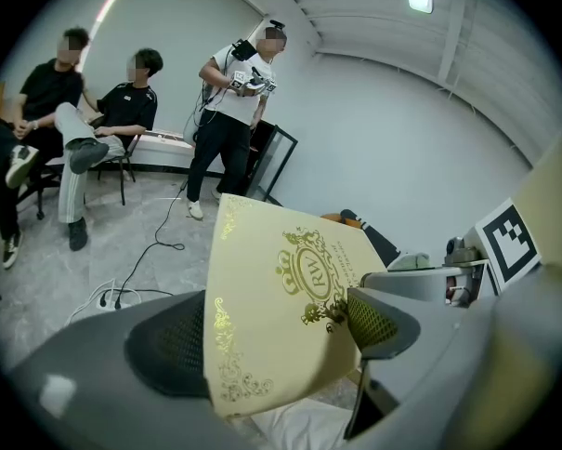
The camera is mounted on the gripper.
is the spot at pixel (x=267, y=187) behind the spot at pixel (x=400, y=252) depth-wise Yes.
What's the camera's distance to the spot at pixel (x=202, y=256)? Approximately 92 centimeters.
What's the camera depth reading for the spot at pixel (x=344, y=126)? Approximately 151 centimeters.
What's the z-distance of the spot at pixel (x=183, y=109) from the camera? Approximately 128 centimeters.
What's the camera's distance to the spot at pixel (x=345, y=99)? Approximately 141 centimeters.
